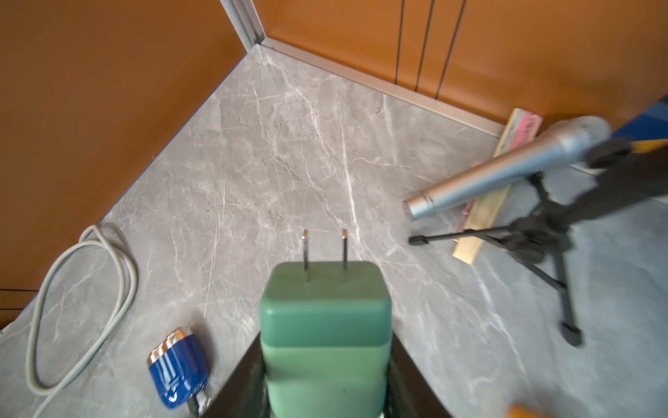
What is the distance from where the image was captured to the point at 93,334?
33.4cm

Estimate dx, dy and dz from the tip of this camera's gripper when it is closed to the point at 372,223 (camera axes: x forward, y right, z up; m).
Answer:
(0.216, 0.061, 0.028)

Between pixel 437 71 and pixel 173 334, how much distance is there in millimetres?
483

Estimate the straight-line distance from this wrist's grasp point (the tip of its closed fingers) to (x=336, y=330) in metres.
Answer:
0.032

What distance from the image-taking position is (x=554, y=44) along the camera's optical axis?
0.243 m

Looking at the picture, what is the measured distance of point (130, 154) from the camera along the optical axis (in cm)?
41.9

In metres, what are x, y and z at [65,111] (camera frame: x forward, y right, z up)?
(0.337, -0.377, 0.124)

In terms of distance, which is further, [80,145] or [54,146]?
[80,145]

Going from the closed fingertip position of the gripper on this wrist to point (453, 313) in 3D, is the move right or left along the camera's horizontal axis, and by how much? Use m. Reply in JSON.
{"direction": "right", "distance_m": 0.140}

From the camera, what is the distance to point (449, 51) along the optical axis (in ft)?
1.024

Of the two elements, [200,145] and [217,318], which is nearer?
[217,318]

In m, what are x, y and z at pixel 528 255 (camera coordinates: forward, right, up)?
(0.194, 0.168, -0.040)

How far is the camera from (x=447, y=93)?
0.362m

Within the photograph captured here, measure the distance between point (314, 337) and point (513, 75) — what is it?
1.216 feet

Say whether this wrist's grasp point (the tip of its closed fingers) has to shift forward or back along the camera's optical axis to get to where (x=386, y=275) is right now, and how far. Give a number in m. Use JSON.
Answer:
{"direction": "forward", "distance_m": 0.191}

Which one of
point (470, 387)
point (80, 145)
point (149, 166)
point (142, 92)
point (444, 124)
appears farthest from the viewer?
point (149, 166)

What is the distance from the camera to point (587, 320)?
235 millimetres

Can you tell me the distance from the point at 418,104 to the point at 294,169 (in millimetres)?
215

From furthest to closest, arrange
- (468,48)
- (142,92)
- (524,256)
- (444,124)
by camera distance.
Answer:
(142,92), (444,124), (468,48), (524,256)

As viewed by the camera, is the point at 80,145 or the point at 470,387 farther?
the point at 80,145

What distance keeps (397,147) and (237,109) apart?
0.976ft

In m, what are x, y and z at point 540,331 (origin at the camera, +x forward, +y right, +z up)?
(0.239, 0.219, -0.121)

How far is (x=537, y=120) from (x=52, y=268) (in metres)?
0.754

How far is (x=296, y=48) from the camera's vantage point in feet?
1.617

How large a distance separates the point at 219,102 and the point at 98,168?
22.5cm

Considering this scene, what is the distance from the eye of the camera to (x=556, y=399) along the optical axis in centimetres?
22.0

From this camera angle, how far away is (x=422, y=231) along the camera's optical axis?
0.295 meters
